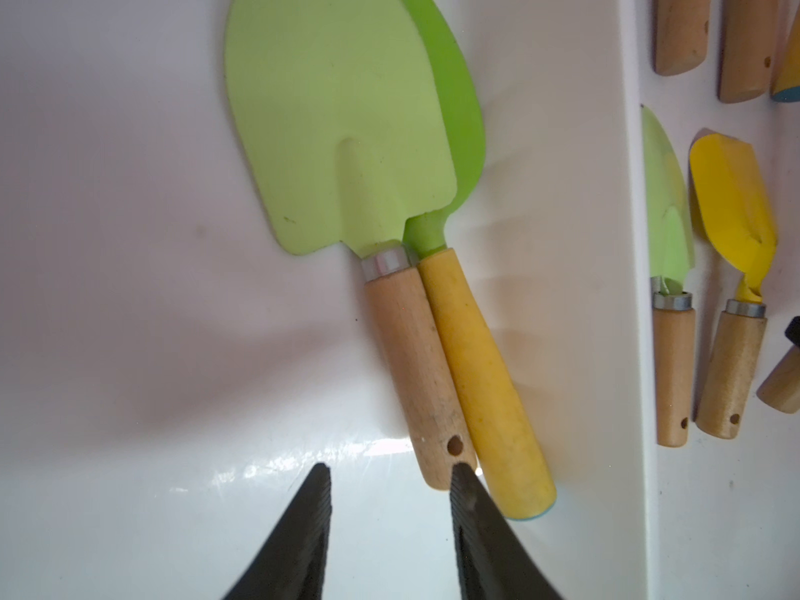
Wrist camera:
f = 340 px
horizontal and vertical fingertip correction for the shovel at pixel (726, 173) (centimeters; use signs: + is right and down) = +21, -6
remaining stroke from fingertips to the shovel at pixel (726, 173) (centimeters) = 16
